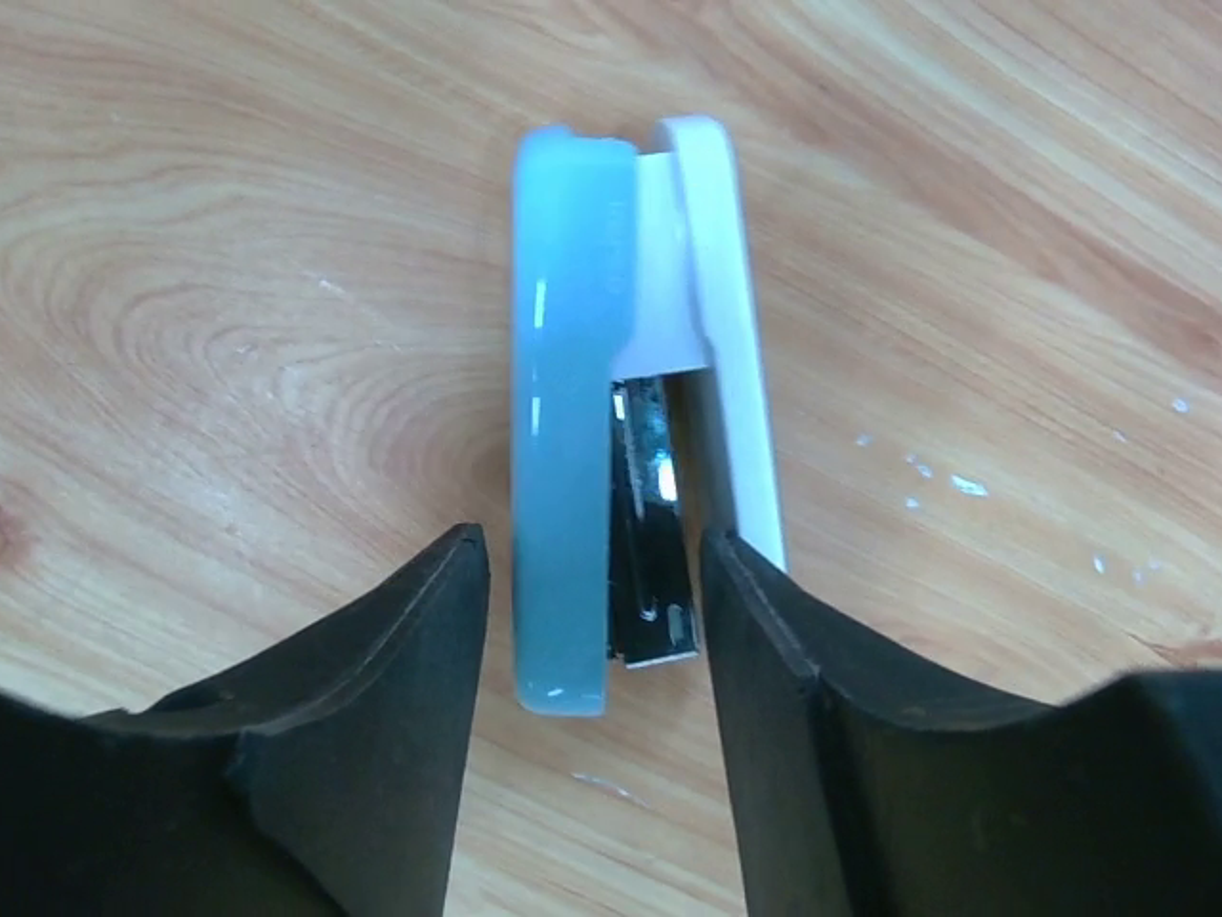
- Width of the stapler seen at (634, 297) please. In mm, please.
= 44
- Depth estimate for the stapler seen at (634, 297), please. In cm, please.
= 13.5
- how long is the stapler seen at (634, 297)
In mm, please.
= 96
